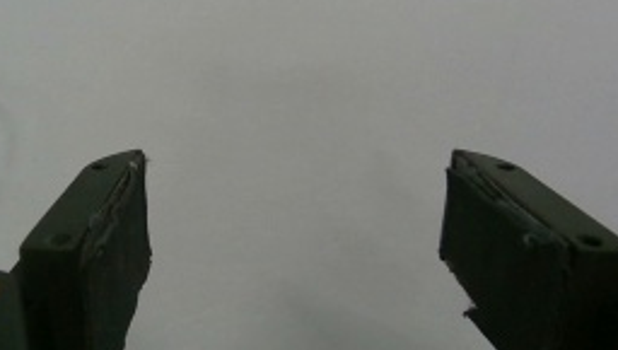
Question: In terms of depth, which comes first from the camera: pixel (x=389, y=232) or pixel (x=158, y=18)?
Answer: That's pixel (x=389, y=232).

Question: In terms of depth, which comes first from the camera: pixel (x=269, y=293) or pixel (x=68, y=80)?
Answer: That's pixel (x=269, y=293).

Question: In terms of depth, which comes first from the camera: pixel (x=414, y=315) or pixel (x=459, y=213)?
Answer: That's pixel (x=459, y=213).

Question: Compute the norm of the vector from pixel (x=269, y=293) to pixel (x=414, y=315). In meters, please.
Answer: It's about 0.041 m.

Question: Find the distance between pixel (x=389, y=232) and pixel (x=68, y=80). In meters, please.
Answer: I'd say 0.124 m.

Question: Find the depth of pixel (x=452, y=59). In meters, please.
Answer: Depth: 0.197 m.

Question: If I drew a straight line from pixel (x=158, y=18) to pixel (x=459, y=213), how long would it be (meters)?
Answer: Approximately 0.149 m.

